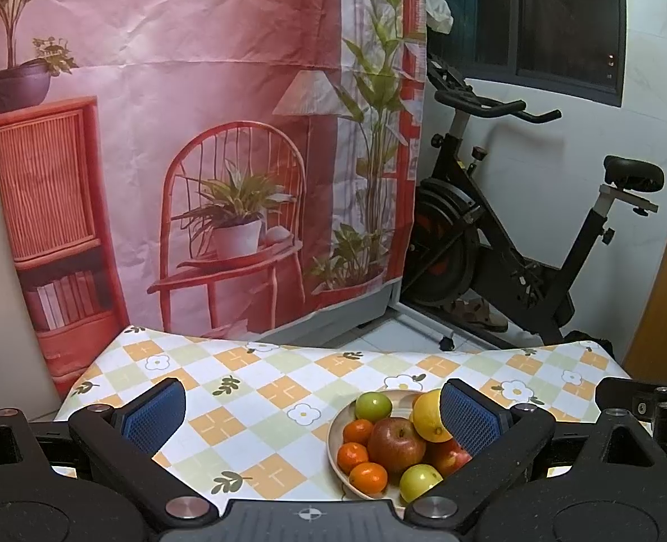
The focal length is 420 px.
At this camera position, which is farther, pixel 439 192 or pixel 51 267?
pixel 439 192

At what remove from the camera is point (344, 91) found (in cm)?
110.5

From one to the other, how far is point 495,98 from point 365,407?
1.468 m

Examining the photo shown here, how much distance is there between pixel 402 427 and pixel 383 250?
1.066m

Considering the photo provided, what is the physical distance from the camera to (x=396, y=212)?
1449 millimetres

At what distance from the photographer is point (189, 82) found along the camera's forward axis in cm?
79.1

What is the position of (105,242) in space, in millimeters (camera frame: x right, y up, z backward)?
(-469, 63, -776)

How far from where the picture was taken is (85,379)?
54.7cm

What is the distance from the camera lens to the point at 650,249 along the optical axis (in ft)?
3.997

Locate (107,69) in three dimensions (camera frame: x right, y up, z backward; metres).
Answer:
(-0.426, 0.391, -0.655)

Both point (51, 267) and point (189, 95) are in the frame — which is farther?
point (189, 95)

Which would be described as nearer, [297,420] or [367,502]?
[367,502]

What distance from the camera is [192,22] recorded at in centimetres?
73.8

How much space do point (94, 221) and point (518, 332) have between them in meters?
1.578

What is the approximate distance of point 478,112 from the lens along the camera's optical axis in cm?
112.4

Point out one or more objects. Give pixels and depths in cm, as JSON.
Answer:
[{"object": "yellow lemon", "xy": [426, 418], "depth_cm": 41.3}, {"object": "chequered tablecloth", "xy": [257, 398], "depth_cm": 55.6}, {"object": "beige bowl", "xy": [335, 438], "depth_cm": 47.4}]

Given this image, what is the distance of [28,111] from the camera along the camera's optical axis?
0.570m

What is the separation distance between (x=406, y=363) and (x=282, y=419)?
23.0cm
